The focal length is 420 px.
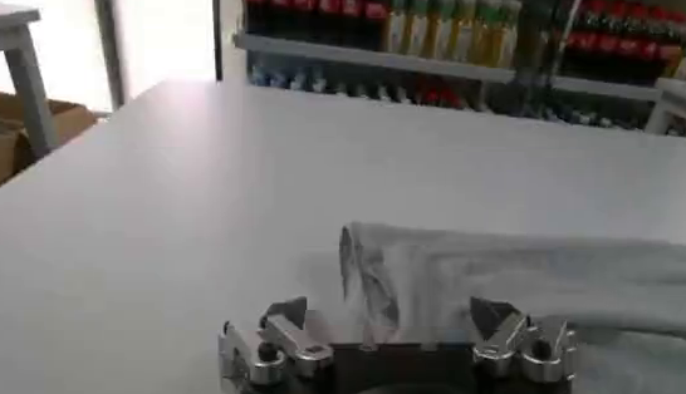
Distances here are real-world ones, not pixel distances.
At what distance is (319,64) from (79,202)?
1287 millimetres

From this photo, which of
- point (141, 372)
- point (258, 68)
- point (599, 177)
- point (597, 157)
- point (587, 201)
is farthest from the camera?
point (258, 68)

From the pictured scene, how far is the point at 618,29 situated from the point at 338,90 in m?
0.92

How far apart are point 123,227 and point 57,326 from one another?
0.289ft

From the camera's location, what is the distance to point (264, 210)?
12.68 inches

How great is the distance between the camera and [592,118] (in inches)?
55.52

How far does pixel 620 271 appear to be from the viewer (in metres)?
0.29

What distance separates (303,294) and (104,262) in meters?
0.12

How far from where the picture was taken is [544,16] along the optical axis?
46.38 inches

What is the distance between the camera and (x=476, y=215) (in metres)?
0.35

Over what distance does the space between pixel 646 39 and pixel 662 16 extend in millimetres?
97

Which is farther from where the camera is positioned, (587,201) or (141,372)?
(587,201)

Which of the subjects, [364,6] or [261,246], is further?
[364,6]

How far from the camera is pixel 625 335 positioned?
0.772 feet

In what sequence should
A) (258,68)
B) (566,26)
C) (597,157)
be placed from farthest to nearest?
(258,68) > (566,26) > (597,157)

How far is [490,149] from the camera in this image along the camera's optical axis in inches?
19.32

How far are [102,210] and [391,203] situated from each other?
0.22 metres

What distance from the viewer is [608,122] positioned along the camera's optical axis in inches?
54.90

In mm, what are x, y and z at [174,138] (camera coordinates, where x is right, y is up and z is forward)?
(-166, 57, 419)

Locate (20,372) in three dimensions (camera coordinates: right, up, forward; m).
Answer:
(-0.140, -0.076, 0.186)

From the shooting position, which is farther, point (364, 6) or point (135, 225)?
point (364, 6)

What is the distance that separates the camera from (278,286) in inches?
9.81

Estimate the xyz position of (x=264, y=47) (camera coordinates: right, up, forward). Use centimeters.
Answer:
(-23.3, 44.9, 126.4)
